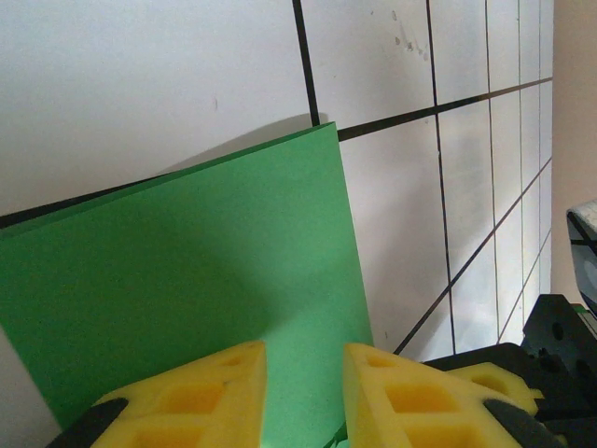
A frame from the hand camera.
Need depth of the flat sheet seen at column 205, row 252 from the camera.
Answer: About 8.4 cm
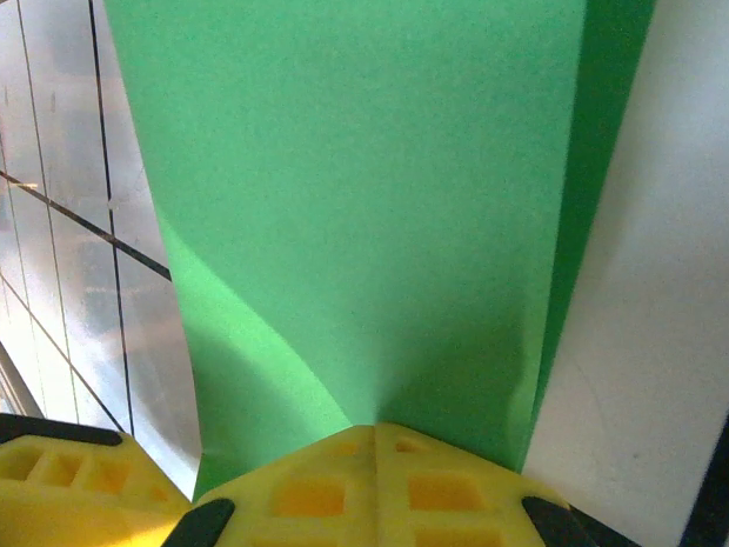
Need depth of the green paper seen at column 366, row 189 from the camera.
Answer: About 7.9 cm
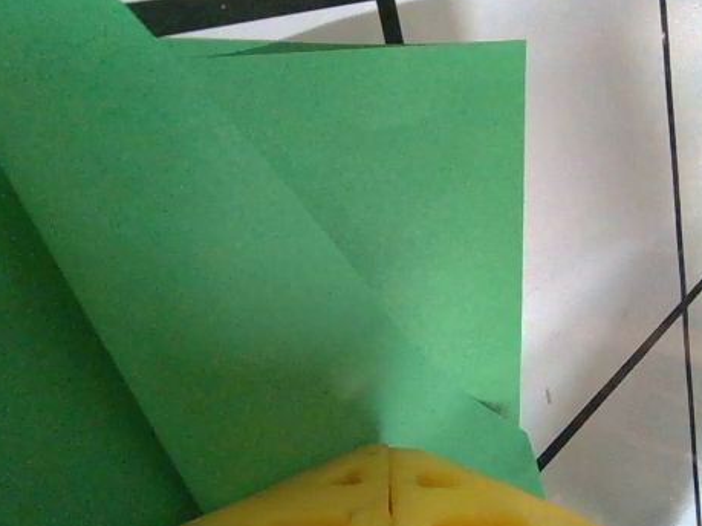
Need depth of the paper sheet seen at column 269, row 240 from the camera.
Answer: About 7.6 cm
